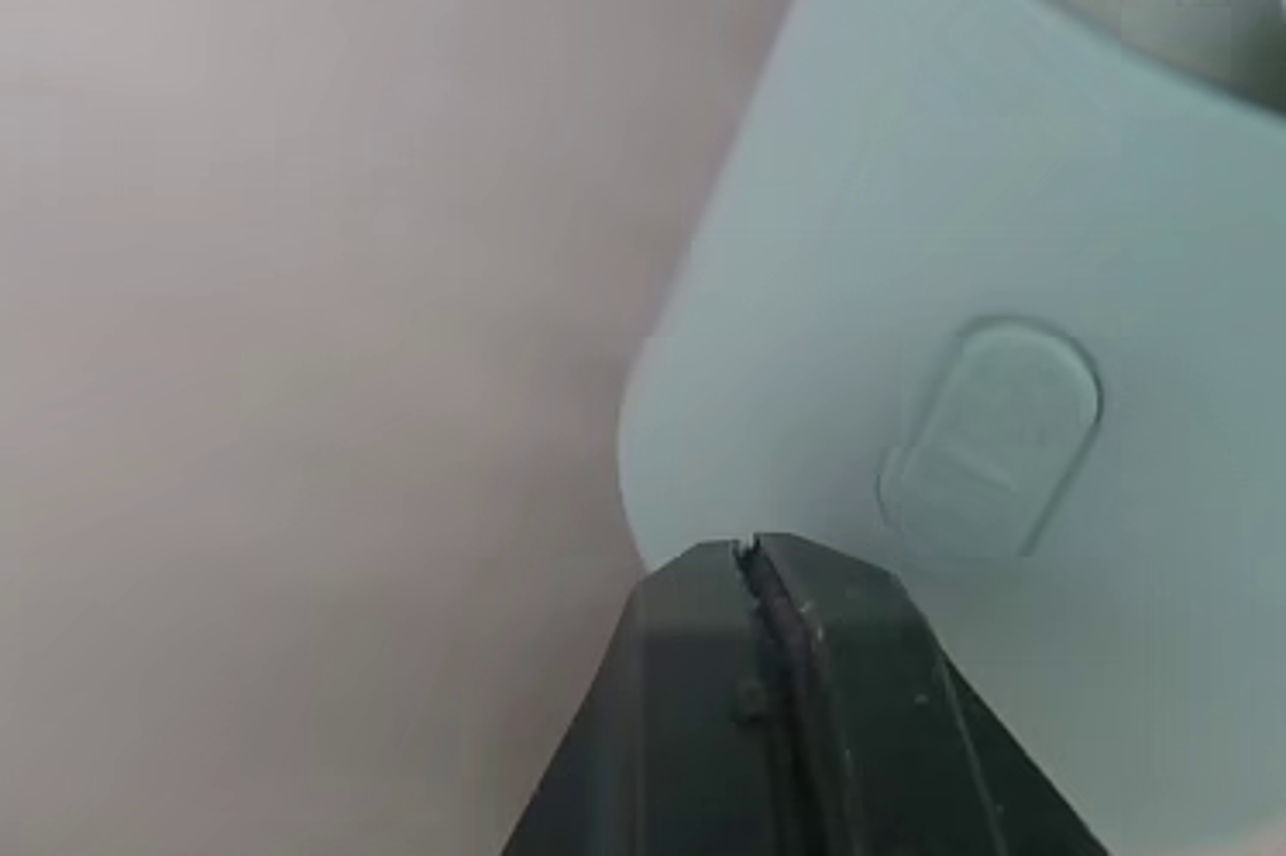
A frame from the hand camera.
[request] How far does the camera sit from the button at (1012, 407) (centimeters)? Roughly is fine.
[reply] about 9 cm
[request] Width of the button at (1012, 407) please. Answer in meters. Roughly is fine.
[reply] about 0.01 m
